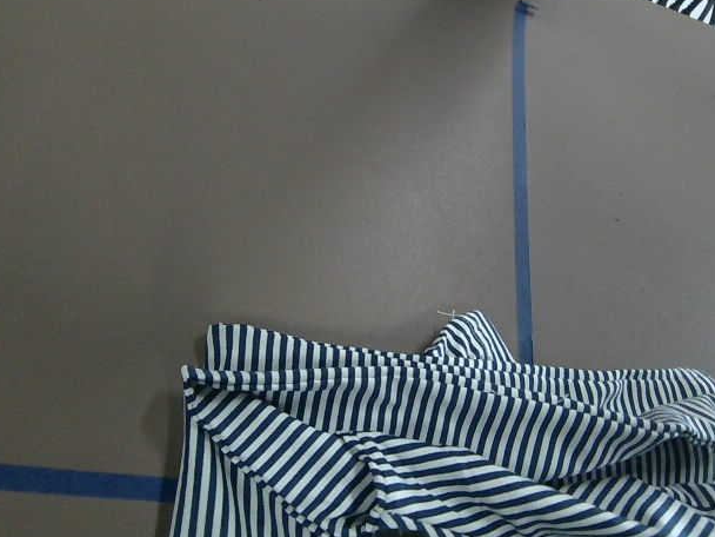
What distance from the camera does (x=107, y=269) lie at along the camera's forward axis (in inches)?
10.17

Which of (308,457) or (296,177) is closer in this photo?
(308,457)

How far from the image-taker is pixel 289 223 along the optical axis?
29.2 cm

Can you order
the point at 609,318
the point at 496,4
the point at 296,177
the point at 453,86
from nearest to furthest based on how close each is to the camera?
the point at 296,177, the point at 609,318, the point at 453,86, the point at 496,4

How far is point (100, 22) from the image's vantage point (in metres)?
0.297

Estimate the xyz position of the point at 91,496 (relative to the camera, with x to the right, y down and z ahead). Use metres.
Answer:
(-0.111, 0.095, 0.228)

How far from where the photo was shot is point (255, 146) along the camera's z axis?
0.301 metres

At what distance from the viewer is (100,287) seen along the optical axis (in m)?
0.255

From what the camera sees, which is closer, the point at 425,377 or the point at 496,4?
the point at 425,377

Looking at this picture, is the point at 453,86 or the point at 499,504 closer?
the point at 499,504

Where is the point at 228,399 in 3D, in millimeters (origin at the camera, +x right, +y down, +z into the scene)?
(-57, 59, 245)

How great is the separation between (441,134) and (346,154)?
6.7cm

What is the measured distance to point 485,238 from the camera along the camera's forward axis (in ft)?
1.072

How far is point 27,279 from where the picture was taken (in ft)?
0.812

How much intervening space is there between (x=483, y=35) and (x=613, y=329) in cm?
21.6

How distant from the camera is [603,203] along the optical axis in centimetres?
36.4

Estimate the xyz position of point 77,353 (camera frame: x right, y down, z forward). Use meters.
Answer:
(-0.124, 0.038, 0.243)

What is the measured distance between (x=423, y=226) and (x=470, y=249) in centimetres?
3.1

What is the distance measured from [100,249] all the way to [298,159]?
11.2 centimetres

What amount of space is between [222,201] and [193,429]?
11.4cm

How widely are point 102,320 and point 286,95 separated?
0.159 metres

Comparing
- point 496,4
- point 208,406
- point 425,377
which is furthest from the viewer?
point 496,4

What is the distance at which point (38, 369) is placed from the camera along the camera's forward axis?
0.237 m
